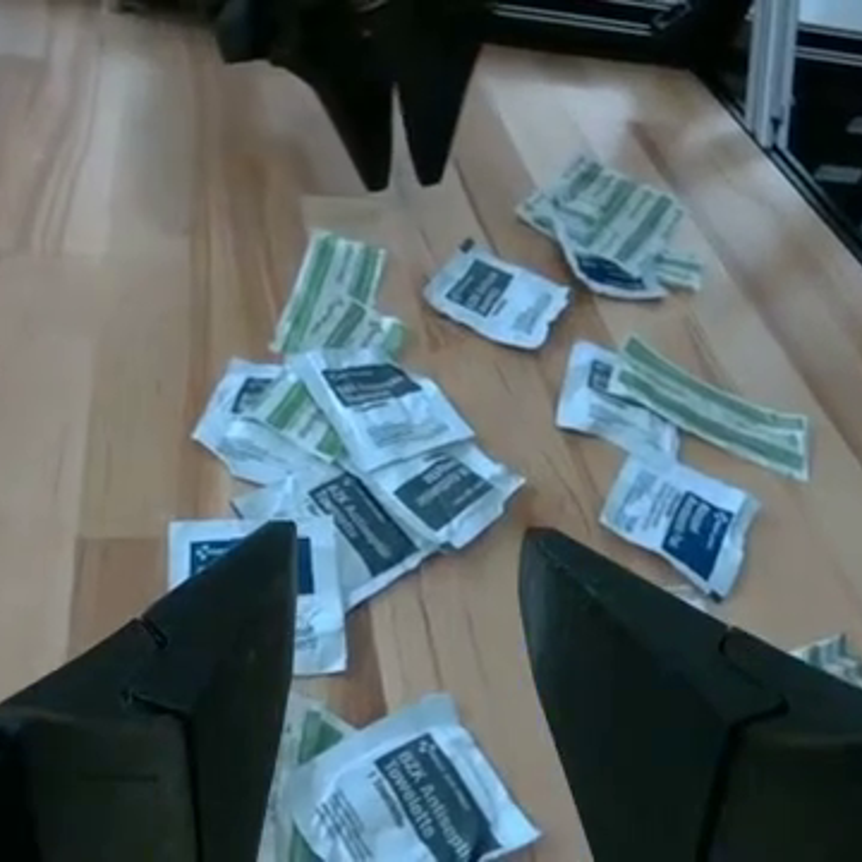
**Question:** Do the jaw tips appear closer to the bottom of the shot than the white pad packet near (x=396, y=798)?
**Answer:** no

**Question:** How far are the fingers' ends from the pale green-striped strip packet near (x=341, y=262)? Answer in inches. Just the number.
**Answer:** 10.0

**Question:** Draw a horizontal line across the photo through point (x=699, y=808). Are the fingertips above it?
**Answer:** yes

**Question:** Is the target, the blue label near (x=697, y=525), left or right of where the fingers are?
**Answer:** right

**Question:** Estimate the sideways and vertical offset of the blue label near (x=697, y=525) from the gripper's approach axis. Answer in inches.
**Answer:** 4.6 right, then 2.8 down

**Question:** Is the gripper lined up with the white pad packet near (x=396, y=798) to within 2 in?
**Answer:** no

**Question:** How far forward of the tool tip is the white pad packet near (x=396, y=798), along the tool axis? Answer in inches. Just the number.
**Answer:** 2.3

